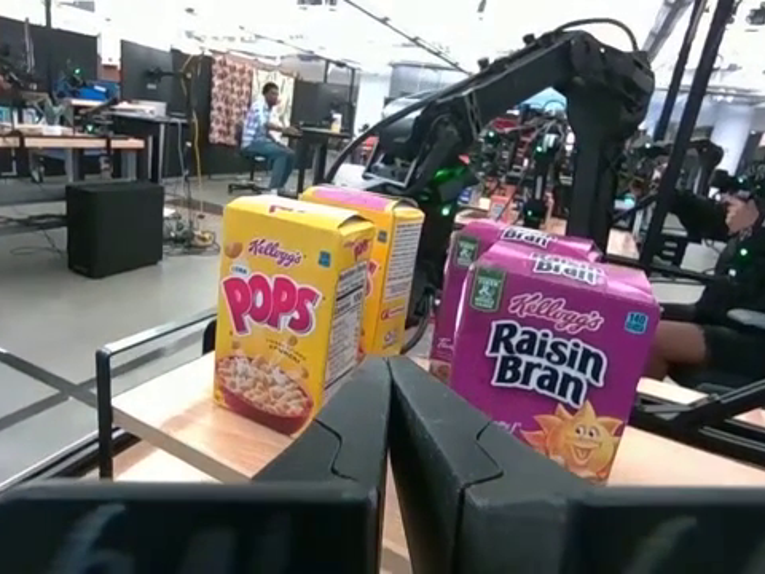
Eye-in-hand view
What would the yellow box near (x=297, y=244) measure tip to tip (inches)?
close to 5.1 inches
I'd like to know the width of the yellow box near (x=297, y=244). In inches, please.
About 3.2 inches.
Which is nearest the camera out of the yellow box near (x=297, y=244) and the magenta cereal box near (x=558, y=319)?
The nearer one is the magenta cereal box.
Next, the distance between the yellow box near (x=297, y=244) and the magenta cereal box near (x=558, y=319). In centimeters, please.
Approximately 13.0 centimeters.
